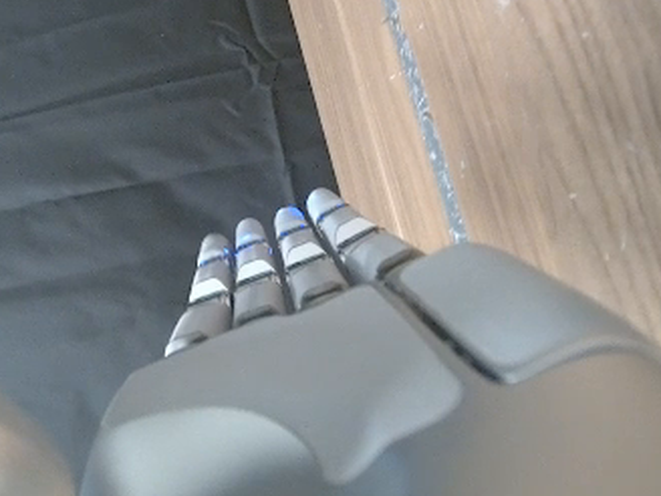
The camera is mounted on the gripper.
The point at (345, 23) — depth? I'd estimate 359 millimeters.
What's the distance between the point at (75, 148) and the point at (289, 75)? The distance is about 261 millimeters.
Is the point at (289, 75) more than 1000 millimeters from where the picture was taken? no
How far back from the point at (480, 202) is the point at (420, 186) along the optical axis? Estimated 68 millimeters.
